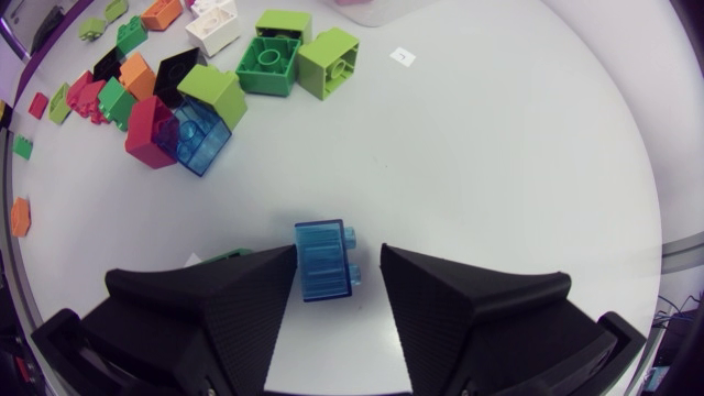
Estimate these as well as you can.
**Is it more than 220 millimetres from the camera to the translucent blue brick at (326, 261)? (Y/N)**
N.

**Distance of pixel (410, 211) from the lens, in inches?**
5.2 inches.

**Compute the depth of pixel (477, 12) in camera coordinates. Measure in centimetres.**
20.0 centimetres.

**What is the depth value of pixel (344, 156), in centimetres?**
13.8 centimetres.

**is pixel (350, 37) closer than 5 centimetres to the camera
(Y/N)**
N.

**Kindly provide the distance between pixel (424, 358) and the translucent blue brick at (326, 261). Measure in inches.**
2.1 inches.

